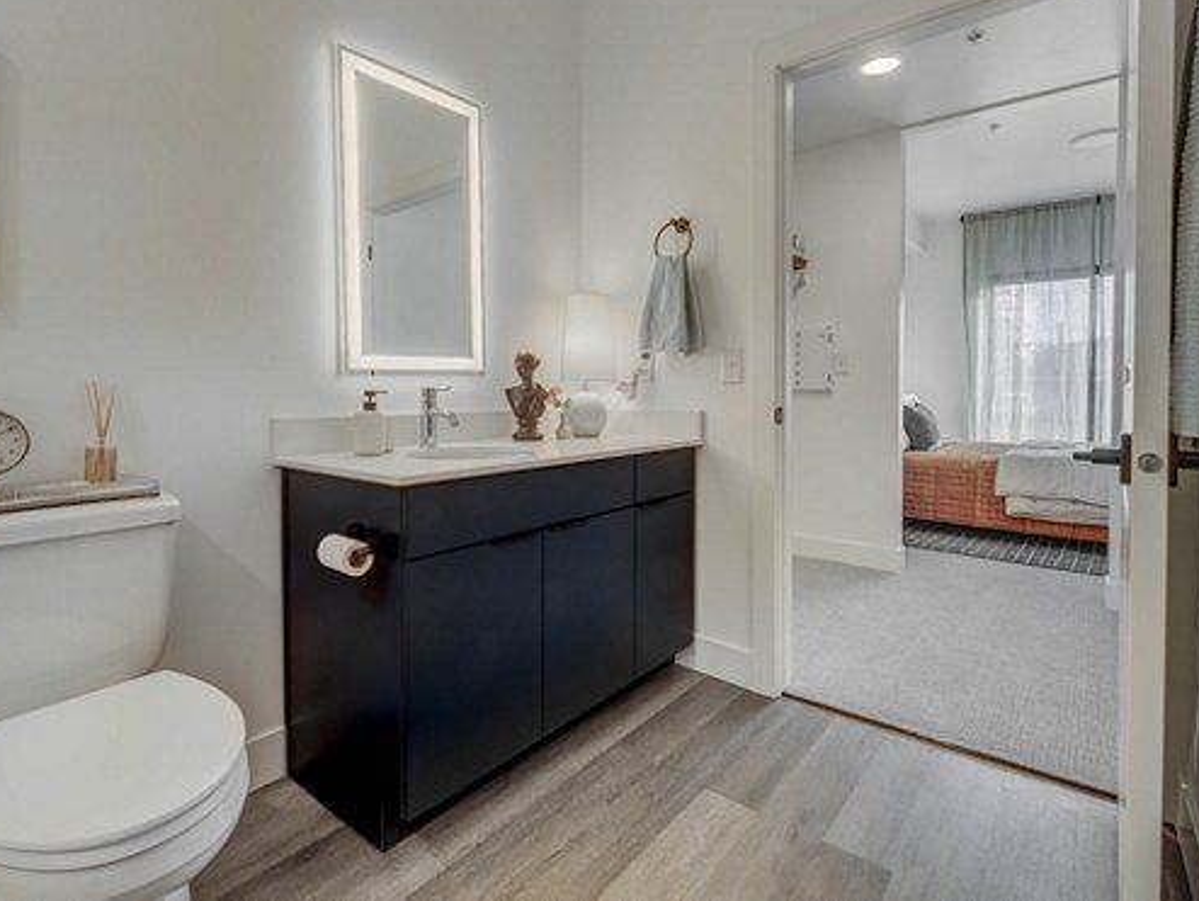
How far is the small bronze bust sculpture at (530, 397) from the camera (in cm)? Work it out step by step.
Opposite edges: (520, 352), (535, 441)
True span: about 30.8 cm
Span in the image = sqrt((535 - 520)^2 + (441 - 352)^2) = 90 px
Focal length: about 650 px
Depth = focal length * true span / span in the image = 650 * 30.8 / 90 = 222.4 cm
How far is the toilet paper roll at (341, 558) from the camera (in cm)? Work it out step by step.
Opposite edges: (317, 545), (373, 565)
True span: about 12.5 cm
Span in the image = sqrt((373 - 317)^2 + (565 - 545)^2) = 59 px
Depth = focal length * true span / span in the image = 650 * 12.5 / 59 = 137.7 cm
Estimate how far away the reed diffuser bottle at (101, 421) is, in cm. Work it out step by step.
Opposite edges: (101, 382), (101, 482)
True span: about 21.5 cm
Span in the image = 482 - 382 = 100 px
Depth = focal length * true span / span in the image = 650 * 21.5 / 100 = 139.8 cm
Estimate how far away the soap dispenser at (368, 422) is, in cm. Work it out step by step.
Opposite edges: (370, 389), (370, 456)
True span: about 18.0 cm
Span in the image = 456 - 389 = 67 px
Depth = focal length * true span / span in the image = 650 * 18.0 / 67 = 174.6 cm
